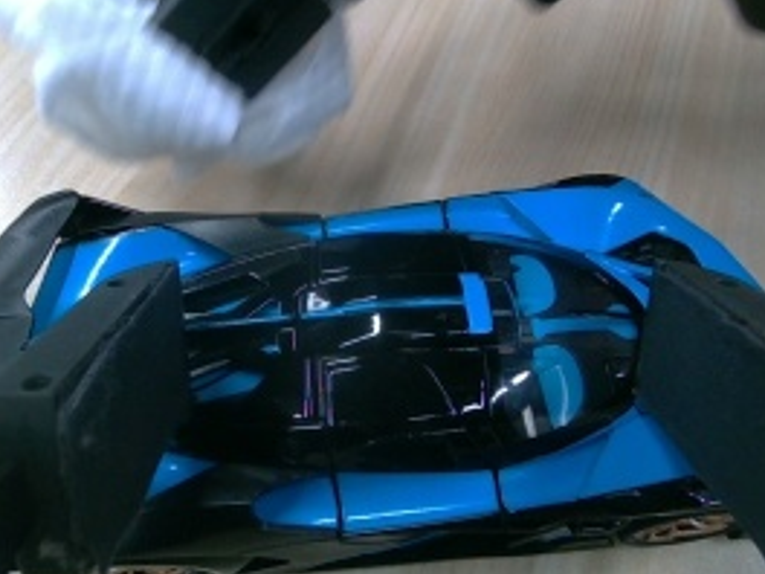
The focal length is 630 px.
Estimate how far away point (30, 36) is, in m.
0.117
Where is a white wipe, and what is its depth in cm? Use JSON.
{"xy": [134, 94], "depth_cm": 11.2}
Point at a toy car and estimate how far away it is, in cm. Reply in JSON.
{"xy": [415, 427], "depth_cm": 8.8}
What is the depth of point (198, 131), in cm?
11.4
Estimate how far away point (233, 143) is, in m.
0.121
